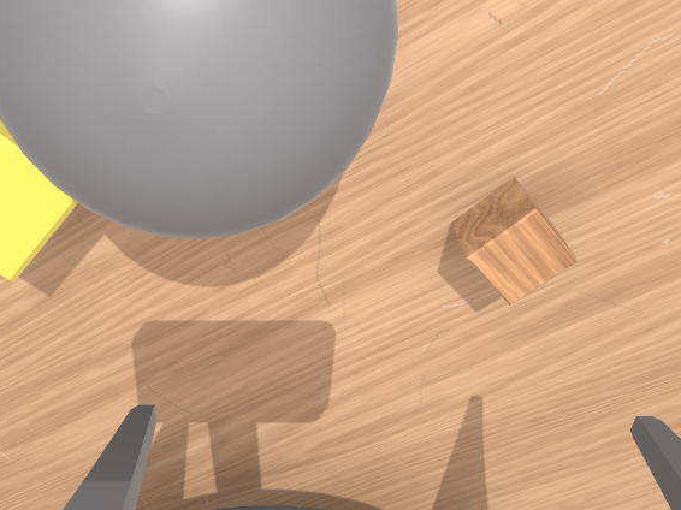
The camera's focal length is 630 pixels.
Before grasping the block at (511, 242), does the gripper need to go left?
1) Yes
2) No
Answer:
2
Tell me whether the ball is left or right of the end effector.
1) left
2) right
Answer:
1
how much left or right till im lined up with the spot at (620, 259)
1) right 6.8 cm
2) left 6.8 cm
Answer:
1
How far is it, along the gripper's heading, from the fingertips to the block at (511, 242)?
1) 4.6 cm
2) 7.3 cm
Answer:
1
